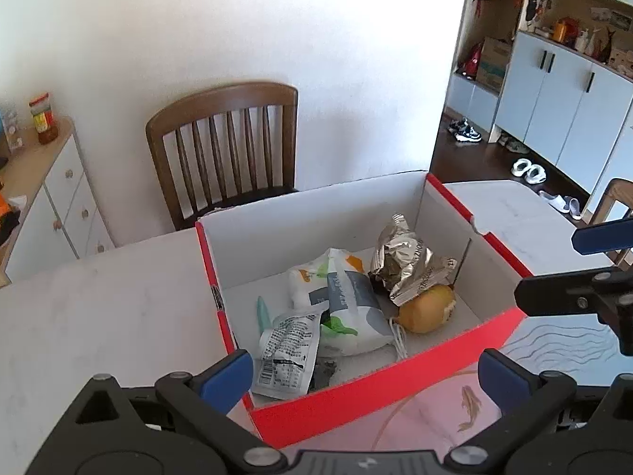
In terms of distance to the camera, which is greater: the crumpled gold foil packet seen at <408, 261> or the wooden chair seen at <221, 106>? I'd go with the wooden chair.
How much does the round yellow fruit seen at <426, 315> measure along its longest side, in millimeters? Best guess, 69mm.
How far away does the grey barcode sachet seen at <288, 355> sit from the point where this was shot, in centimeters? Depth: 31.4cm.
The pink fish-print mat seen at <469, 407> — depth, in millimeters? Roughly 335mm from the viewpoint.
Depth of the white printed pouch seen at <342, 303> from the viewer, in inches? It's about 13.8in away.
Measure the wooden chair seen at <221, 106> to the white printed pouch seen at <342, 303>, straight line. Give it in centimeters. The distance is about 80.9cm.
